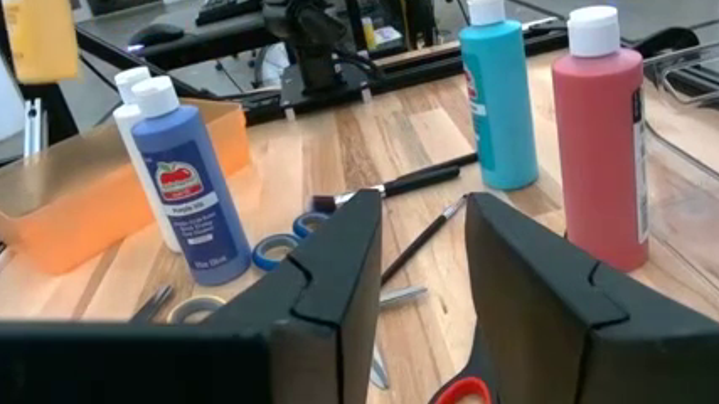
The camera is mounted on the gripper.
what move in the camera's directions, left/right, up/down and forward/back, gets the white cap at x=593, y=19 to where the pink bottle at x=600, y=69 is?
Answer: right: 0.3 centimetres / down: 2.8 centimetres / back: 0.2 centimetres
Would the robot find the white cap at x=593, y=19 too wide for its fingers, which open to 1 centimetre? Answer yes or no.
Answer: yes
